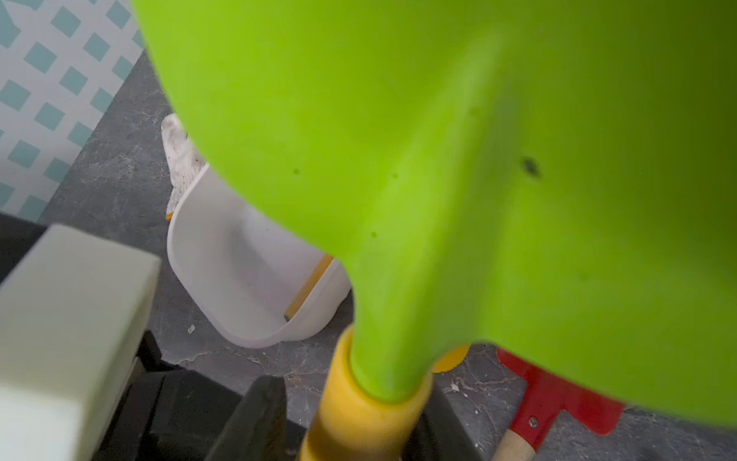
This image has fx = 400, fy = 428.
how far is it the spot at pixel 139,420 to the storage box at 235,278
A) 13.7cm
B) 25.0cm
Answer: B)
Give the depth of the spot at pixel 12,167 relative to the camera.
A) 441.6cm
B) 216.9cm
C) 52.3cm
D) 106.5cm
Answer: C)
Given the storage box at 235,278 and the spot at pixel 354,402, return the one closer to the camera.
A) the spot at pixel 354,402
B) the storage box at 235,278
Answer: A)
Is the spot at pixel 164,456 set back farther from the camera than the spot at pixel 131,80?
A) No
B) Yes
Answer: A)
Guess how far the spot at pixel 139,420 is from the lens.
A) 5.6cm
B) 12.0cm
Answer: B)
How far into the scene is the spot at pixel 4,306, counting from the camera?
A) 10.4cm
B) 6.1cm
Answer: B)
